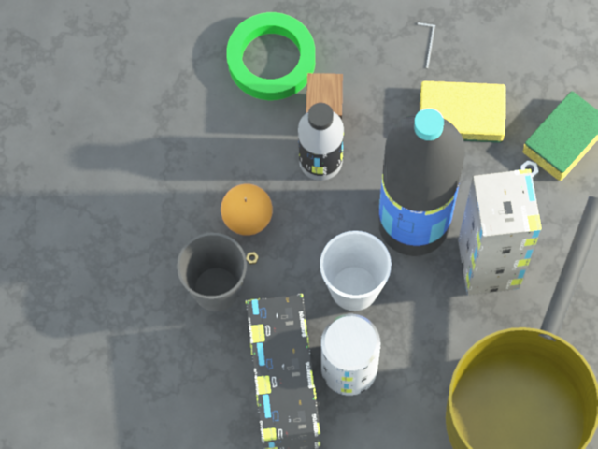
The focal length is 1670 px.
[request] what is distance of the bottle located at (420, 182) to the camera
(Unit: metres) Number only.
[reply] 1.81
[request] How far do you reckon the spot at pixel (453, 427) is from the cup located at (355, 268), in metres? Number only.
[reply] 0.25
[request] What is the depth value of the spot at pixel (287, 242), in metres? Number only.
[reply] 2.04
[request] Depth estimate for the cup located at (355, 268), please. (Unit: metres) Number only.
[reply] 2.02
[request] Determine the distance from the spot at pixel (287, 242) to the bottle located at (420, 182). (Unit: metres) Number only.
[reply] 0.28
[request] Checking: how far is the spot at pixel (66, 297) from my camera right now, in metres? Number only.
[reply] 2.02
